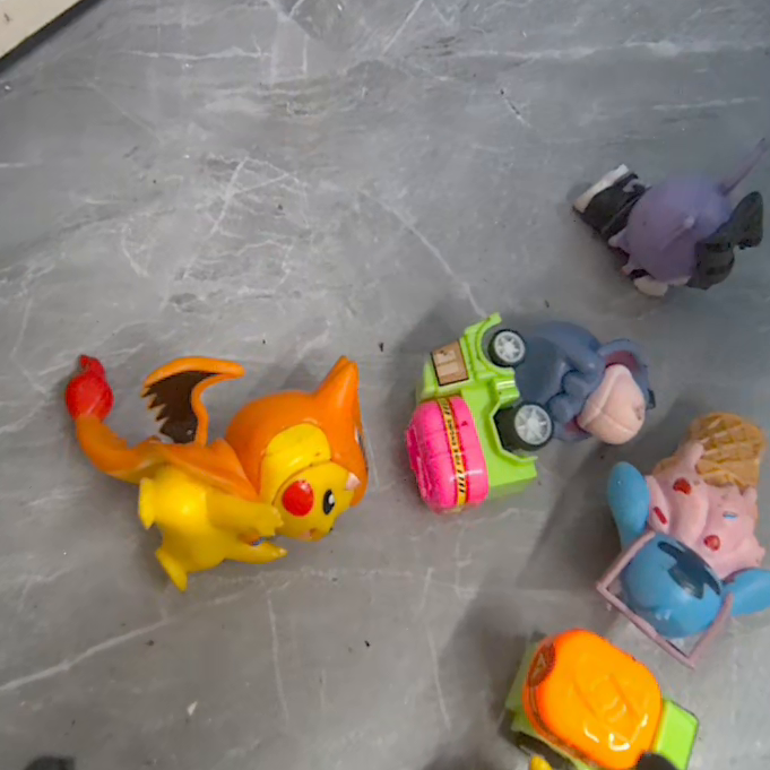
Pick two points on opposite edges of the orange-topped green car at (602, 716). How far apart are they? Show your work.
True span ≈ 2.8 cm
Edges: (570, 762), (641, 663)
Span in pixels = √((641 - 570)² + (762 - 663)²) = 122 px
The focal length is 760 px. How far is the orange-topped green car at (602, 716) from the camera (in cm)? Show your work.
Depth = focal length · true span / span in pixels = 760 · 2.8 / 122 = 17.4 cm
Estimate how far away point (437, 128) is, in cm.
28.7
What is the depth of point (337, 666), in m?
0.208
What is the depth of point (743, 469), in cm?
22.4
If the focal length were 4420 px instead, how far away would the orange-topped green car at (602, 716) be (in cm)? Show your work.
Depth = focal length · true span / span in pixels = 4420 · 2.8 / 122 = 101.4 cm
